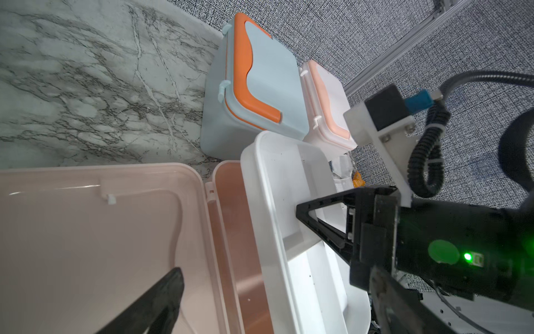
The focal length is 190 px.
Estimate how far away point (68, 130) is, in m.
0.240
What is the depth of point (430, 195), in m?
0.135
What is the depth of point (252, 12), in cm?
54.9
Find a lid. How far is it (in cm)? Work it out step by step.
Pixel: (327, 95)
Edges: (312, 60), (344, 146)
Apparent size = √((344 - 312)² + (146 - 60)²) = 92 px
Actual size ≈ 21.5 cm
Distance = focal length × actual size / apparent size = 190 × 21.5 / 92 = 44.4 cm
